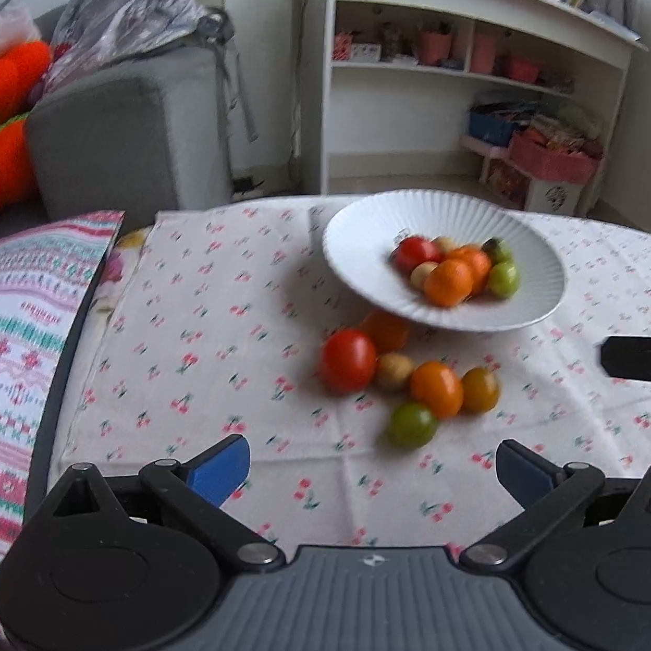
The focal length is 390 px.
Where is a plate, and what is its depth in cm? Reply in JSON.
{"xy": [359, 238], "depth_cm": 33.8}
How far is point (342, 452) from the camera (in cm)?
23.1
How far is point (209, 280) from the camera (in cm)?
33.5
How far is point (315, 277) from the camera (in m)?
0.346
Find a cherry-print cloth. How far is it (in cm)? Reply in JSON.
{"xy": [226, 311], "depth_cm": 30.7}
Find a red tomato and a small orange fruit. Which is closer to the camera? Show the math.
Red tomato: pixel (348, 353), depth ≈ 24.4 cm
Small orange fruit: pixel (446, 287), depth ≈ 27.9 cm
Compare the depths: 24.4 < 27.9
Closer to the camera: red tomato
